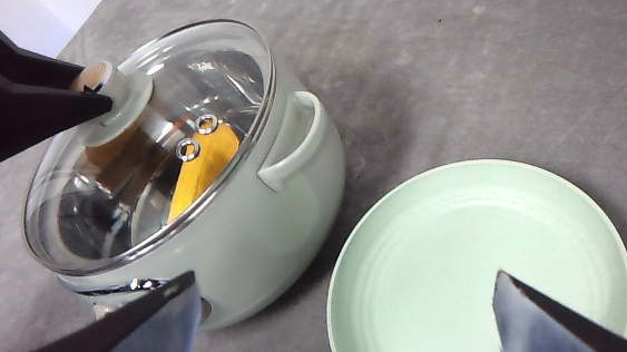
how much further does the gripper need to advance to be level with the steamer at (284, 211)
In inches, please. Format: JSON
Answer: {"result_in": 8.4}
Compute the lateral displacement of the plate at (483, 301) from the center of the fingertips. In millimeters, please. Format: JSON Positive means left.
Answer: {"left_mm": -93}
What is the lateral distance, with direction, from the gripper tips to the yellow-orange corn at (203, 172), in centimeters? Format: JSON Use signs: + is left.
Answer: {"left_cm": 12.0}
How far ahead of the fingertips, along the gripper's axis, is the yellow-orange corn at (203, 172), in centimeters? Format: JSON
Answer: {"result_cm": 28.2}
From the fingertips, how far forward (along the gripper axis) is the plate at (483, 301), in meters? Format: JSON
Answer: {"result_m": 0.174}
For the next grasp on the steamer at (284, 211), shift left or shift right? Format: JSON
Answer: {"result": "left"}
